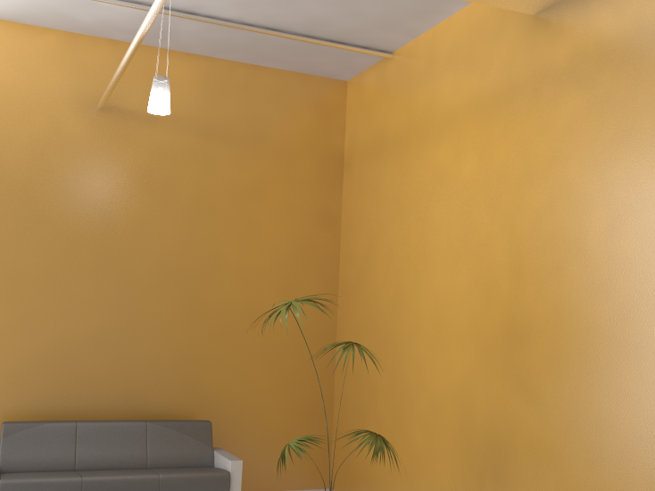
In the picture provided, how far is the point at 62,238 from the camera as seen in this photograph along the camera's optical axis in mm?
7653

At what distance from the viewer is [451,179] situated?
6748 millimetres

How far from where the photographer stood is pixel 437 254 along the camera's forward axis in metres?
6.87

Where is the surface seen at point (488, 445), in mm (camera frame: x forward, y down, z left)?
(5991, 1499, -1208)

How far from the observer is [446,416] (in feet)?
21.5

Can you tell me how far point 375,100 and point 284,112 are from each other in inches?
41.4

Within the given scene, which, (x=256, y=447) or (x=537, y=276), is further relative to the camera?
(x=256, y=447)

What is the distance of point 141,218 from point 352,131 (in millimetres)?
2494

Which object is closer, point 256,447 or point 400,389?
point 400,389

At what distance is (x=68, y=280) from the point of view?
764 centimetres

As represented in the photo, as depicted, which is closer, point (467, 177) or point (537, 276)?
point (537, 276)

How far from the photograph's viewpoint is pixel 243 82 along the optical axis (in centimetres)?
849

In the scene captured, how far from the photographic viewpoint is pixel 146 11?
7.18 meters

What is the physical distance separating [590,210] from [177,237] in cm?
439

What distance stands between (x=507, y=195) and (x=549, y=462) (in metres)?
1.95

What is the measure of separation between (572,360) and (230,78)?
4894 millimetres

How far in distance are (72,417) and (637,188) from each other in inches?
216

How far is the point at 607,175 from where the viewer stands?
16.5 ft

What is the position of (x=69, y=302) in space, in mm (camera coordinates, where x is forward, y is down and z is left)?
(7637, 541, 2479)

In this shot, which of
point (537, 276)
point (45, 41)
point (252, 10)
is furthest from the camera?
point (45, 41)

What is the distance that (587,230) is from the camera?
5.16m

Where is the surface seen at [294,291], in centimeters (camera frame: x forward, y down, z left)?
(856, 49, 36)

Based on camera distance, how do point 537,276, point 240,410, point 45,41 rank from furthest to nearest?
point 240,410 > point 45,41 > point 537,276
